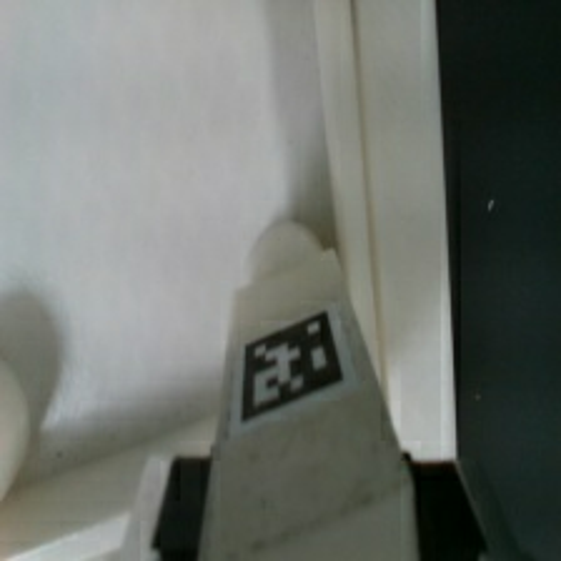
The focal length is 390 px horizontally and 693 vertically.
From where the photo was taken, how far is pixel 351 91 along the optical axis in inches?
4.19

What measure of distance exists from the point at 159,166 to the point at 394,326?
0.082 m

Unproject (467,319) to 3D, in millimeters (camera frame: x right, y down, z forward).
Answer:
(70, 9, 152)

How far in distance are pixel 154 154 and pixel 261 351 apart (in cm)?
6.5

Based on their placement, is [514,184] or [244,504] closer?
[244,504]

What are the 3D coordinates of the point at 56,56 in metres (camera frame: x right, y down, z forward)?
(-0.072, -0.039, 0.125)

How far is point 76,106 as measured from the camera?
12.8 cm

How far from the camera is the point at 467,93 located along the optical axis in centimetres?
13.7

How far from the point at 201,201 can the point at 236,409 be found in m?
0.068

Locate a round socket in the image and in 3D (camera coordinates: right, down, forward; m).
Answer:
(8,429), at (-0.095, 0.030, 0.137)

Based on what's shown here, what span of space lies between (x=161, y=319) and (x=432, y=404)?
0.093 m

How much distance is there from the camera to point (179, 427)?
0.149 meters

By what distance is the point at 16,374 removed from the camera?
142 millimetres

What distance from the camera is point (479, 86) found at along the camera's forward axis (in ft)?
0.449

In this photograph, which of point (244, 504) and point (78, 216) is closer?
point (244, 504)

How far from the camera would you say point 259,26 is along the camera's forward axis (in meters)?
0.127

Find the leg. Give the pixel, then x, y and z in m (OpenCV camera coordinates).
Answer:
(296, 364), at (0.003, 0.010, 0.083)

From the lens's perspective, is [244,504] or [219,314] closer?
[244,504]

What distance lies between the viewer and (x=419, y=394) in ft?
0.406
